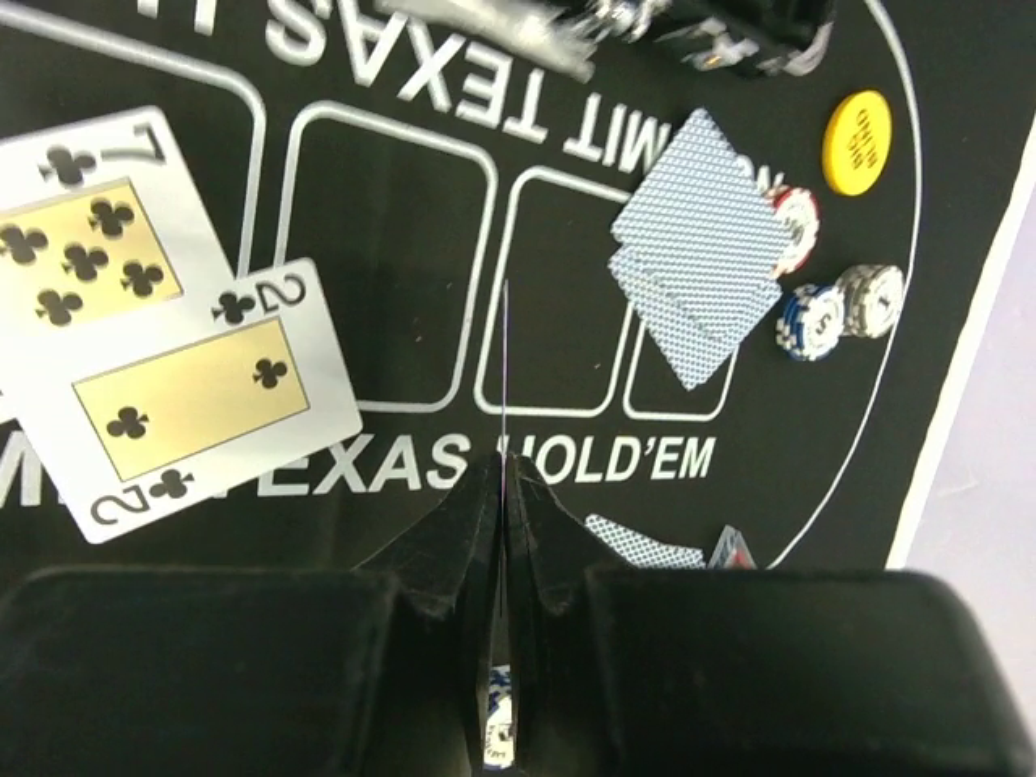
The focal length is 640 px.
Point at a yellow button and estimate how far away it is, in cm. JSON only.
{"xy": [858, 136], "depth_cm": 32.2}
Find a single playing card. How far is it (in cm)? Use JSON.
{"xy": [504, 365], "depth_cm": 24.7}
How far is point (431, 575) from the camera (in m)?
0.08
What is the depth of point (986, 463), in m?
0.50
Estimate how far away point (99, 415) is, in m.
0.18
